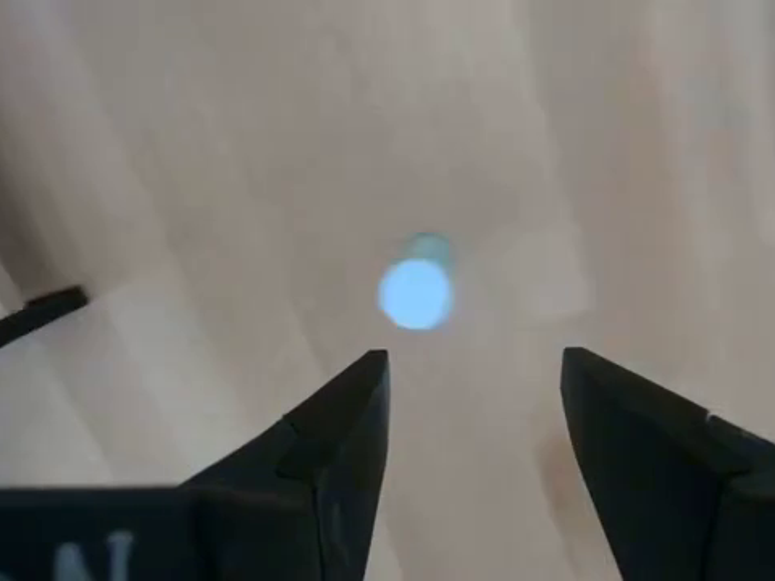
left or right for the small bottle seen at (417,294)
Left.
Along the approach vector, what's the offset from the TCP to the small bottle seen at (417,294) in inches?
Approx. 3.1 in.
